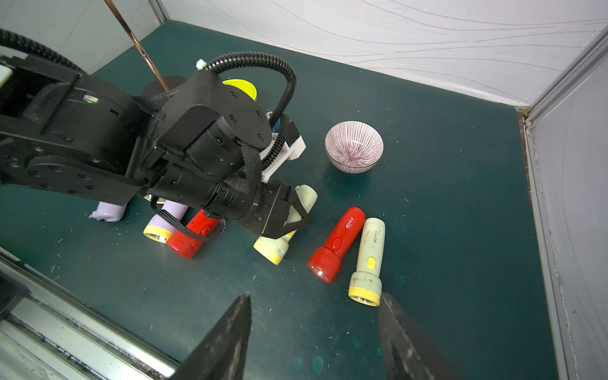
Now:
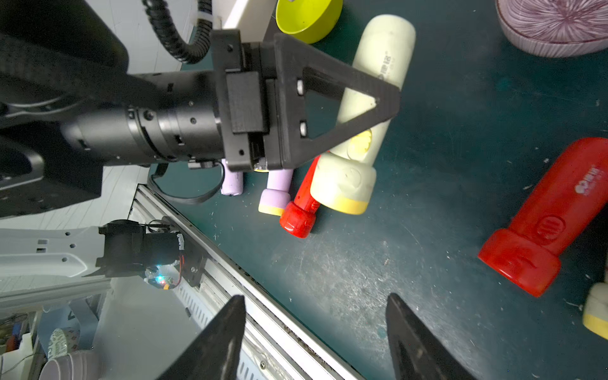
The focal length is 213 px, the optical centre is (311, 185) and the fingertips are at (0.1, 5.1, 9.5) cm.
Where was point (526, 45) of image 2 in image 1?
[336, 165]
